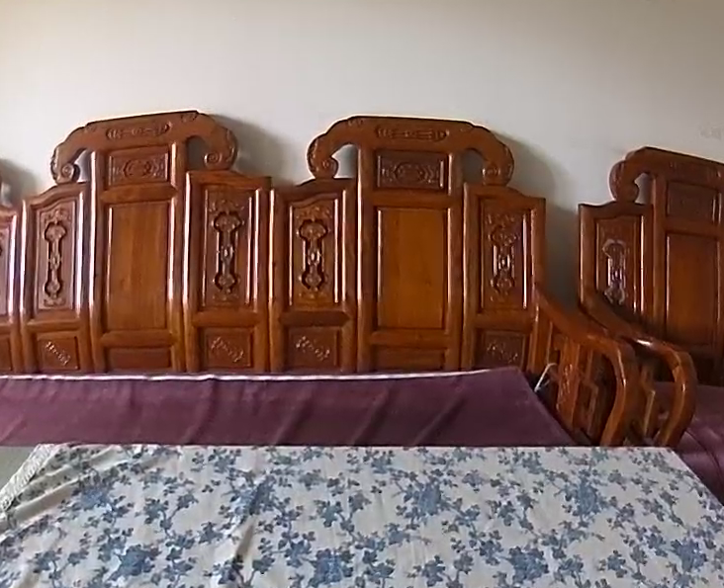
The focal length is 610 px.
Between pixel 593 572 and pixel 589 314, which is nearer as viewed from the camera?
pixel 593 572

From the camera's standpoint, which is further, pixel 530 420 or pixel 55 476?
pixel 530 420

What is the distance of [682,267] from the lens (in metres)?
1.554

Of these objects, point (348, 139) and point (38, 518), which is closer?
point (38, 518)

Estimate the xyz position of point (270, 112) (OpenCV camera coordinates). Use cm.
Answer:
(-23.2, -48.5, 153.9)

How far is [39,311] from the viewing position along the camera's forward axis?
150.4 cm

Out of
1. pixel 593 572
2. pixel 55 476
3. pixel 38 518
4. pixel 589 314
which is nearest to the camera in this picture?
pixel 593 572

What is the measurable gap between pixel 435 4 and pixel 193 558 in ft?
4.706

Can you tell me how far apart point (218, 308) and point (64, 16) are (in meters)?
0.975

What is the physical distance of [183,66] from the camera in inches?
59.24

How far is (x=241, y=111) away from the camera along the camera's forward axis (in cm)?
153.4

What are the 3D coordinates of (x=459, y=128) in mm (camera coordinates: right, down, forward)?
(245, -432, 1518)

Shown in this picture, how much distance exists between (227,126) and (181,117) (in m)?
0.124

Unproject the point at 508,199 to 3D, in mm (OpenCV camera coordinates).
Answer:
(374, -255, 1537)

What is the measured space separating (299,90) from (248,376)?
0.750 metres

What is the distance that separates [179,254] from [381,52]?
0.735m

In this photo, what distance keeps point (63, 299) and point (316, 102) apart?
842mm

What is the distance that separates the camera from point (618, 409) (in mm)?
999

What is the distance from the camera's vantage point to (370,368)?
1.531 m

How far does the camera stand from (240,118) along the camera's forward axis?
153.9 cm

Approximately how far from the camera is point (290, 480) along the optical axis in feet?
2.641

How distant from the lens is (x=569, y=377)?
1.270m

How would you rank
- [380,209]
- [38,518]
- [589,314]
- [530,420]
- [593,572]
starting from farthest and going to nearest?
[380,209], [589,314], [530,420], [38,518], [593,572]
